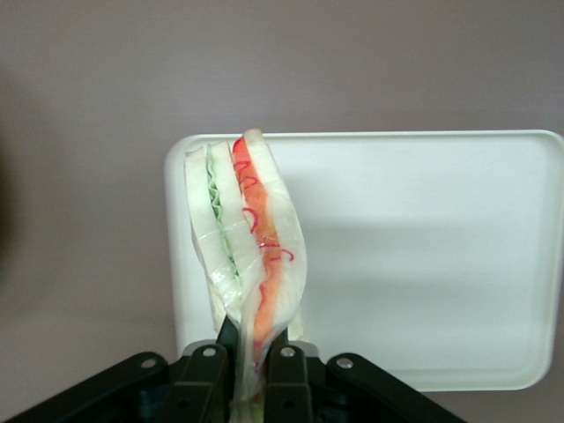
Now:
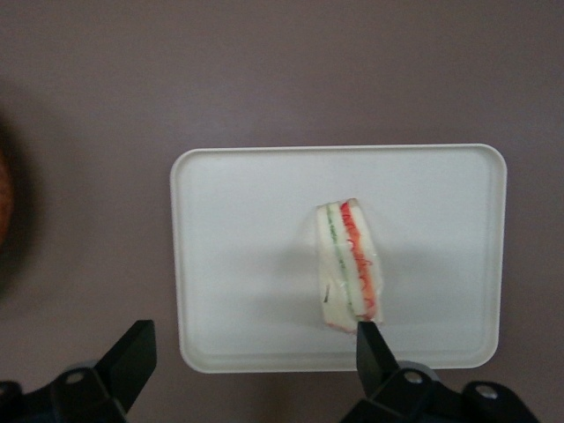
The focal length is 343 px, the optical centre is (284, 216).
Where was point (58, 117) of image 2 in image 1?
[32, 95]
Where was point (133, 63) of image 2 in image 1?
[122, 29]
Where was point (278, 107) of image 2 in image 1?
[298, 85]
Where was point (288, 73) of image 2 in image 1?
[311, 42]
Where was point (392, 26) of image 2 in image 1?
out of view
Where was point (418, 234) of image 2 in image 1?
[460, 237]
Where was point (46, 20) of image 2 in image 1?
out of view
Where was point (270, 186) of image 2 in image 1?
[288, 179]
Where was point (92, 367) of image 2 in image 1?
on the gripper
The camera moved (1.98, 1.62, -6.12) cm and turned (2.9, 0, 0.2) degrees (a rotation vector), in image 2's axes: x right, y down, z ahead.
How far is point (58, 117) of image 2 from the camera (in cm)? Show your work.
In image 1: (32, 95)
Lens distortion: small
Without the rotation = (32, 95) rotated by (-2.9, 0, -0.2) degrees = (36, 115)
Shift in x = 36 − 58 = -22 px
Pixels from centre = 36 − 284 = -248 px
Depth = (focal length × move right − pixels from centre × move ahead) ÷ shift = (343 × 1.98 − (-248) × (-6.12)) ÷ (-22) = (679.14 − 1517.76) ÷ (-22) = -838.62 ÷ (-22) = 38.1 cm
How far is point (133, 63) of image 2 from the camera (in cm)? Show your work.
In image 1: (122, 29)
Lens distortion: small
Without the rotation = (122, 29) rotated by (-2.9, 0, -0.2) degrees = (126, 51)
Shift in y = 51 − 63 = -12 px
Pixels from centre = 51 − 216 = -165 px
Depth = (focal length × move down − pixels from centre × move ahead) ÷ shift = (343 × 1.62 − (-165) × (-6.12)) ÷ (-12) = (555.66 − 1009.8) ÷ (-12) = -454.14 ÷ (-12) = 37.8 cm
